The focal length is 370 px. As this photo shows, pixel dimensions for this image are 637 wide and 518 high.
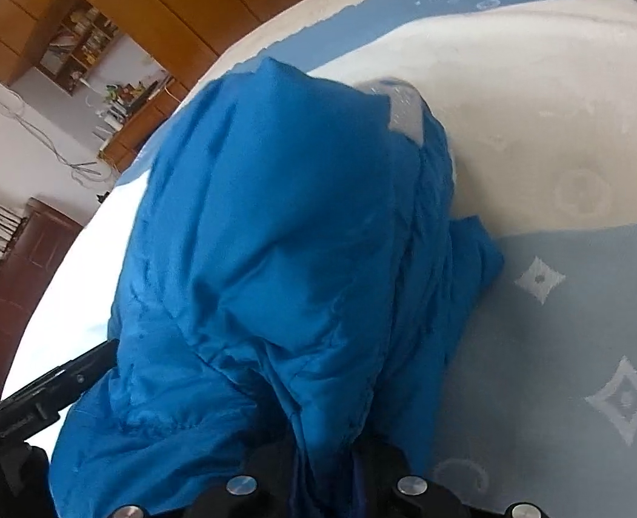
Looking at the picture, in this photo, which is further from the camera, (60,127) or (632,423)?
(60,127)

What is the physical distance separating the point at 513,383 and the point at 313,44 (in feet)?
1.971

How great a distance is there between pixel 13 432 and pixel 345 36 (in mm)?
604

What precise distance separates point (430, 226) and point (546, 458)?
0.099m

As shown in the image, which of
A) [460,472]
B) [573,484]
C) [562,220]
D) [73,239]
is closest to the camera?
[573,484]

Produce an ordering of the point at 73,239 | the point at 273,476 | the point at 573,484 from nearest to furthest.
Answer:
the point at 273,476, the point at 573,484, the point at 73,239

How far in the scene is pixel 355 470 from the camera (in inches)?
3.09

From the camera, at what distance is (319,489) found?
0.273ft

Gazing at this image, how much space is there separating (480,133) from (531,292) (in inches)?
4.95

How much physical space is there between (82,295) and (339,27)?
62.6cm

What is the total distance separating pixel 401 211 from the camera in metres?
0.112

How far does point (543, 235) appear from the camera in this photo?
162 millimetres

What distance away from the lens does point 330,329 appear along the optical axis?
90 mm

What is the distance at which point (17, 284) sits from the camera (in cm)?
195.6

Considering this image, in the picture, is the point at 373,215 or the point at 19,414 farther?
the point at 19,414

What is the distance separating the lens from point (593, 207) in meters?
0.152

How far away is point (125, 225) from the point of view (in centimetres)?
57.7

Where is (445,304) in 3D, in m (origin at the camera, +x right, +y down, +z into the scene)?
(0.046, 0.016, 0.130)

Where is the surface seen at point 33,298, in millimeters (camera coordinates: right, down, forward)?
(-1968, 181, 2030)

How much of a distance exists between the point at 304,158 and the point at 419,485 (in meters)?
0.082

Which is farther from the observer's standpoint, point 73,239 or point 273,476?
point 73,239

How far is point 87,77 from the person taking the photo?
2.577m

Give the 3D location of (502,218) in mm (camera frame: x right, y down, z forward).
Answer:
(96, -24, 180)
